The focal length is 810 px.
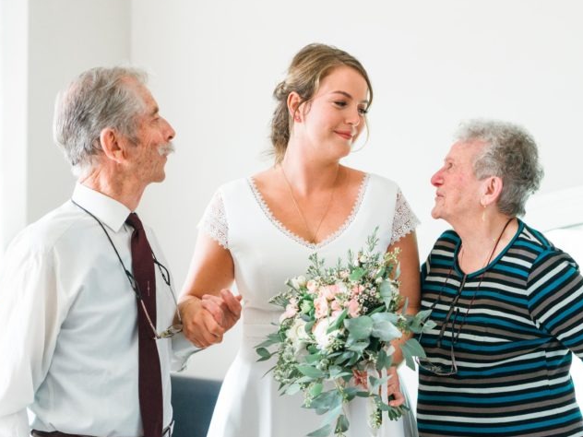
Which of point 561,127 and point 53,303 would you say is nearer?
point 53,303

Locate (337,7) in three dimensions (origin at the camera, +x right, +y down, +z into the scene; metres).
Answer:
(0.24, -1.09, 4.20)

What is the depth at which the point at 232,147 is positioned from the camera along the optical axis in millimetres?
4536

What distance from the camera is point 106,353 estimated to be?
1993 millimetres

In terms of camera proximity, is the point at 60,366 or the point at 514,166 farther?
the point at 514,166

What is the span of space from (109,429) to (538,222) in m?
2.45

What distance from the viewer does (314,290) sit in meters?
2.11

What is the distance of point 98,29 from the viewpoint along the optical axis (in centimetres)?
455

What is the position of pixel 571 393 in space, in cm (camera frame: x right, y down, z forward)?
(84, 52, 242)

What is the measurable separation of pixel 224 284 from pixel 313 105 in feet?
2.08

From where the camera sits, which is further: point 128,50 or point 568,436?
point 128,50

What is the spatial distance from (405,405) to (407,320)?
0.50 m

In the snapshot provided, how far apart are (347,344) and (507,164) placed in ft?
2.78

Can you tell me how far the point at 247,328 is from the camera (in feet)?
8.42

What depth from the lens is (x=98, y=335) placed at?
198 cm

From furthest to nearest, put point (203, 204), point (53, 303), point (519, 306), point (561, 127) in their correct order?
1. point (203, 204)
2. point (561, 127)
3. point (519, 306)
4. point (53, 303)

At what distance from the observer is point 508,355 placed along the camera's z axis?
2353 millimetres

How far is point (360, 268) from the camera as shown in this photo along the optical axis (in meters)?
2.07

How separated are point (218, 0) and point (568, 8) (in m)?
1.92

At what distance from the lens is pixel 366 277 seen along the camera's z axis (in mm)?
2083

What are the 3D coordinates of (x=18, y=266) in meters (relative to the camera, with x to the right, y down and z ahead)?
(-0.63, 0.11, 1.89)

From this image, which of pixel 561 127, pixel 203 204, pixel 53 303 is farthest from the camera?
pixel 203 204

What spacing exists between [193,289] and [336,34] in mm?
2111
